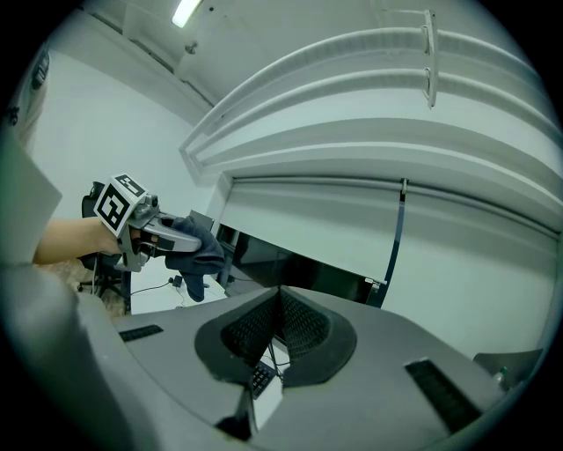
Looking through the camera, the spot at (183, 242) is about 0.196 m away.
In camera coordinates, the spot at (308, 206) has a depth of 0.992 m.
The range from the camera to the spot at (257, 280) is 0.561 m.
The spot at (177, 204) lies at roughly 1.756 m from the camera.
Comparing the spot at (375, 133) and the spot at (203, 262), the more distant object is the spot at (375, 133).
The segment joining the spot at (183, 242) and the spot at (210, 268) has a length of 0.071 m.
